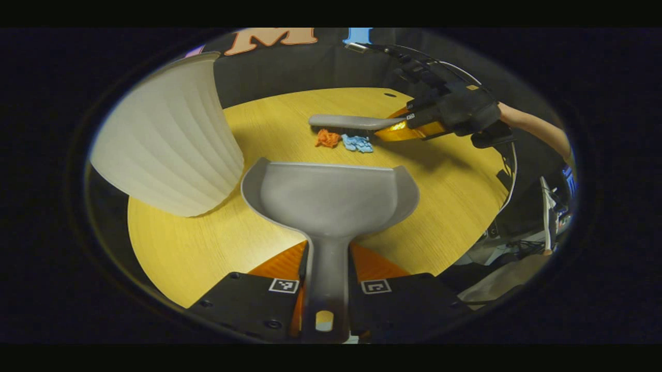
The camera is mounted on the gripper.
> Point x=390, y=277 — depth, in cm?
7.9cm
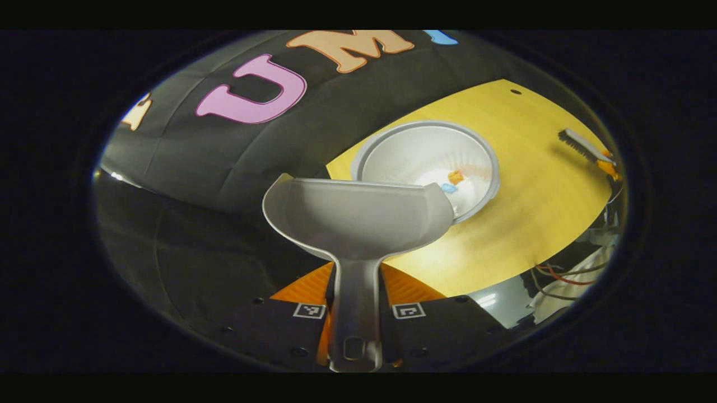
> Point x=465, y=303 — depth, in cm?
6.2cm
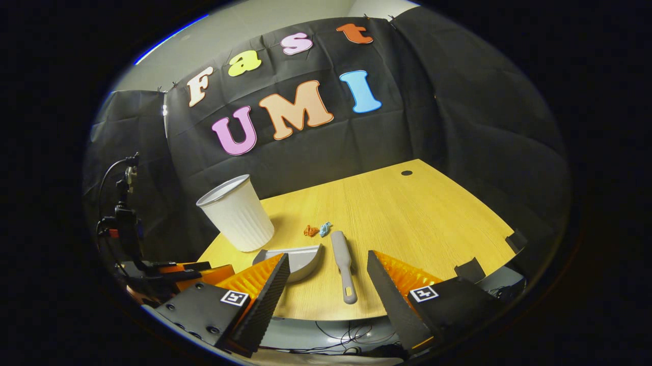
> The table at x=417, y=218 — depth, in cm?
38.9cm
